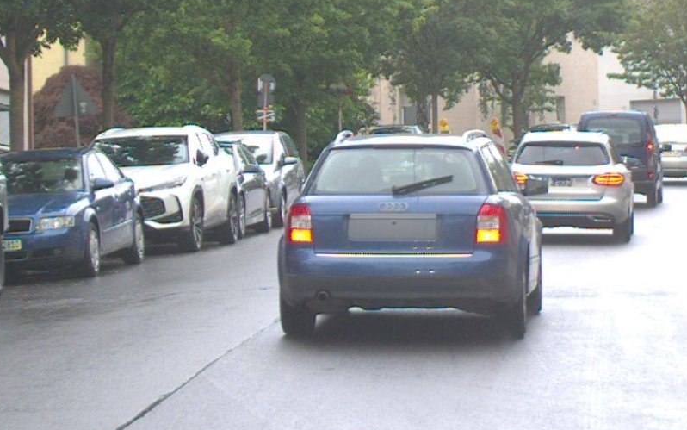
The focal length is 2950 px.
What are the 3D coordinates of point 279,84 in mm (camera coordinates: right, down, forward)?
(-1472, -2968, 67737)

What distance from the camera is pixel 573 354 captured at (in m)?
19.6

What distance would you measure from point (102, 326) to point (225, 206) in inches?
619

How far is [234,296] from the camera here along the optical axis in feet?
85.6

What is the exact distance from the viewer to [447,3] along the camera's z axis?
70326 mm

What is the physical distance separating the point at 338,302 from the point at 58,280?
41.4 feet

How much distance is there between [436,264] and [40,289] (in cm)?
1122

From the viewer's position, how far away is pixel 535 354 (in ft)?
64.4

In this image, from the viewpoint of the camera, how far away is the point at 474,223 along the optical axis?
19.5m

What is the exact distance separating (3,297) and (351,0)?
34.9m

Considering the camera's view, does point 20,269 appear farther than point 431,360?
Yes

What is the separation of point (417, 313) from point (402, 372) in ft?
6.80

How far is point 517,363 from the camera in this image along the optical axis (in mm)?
18950

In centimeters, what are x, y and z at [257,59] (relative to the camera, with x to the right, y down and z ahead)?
(-185, -331, 6333)

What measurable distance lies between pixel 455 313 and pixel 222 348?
5.26 feet

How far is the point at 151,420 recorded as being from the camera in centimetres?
1508

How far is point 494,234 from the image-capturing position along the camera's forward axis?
19408mm

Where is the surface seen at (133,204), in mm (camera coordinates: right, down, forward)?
(-2370, -112, 33292)

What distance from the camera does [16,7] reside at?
42.8m
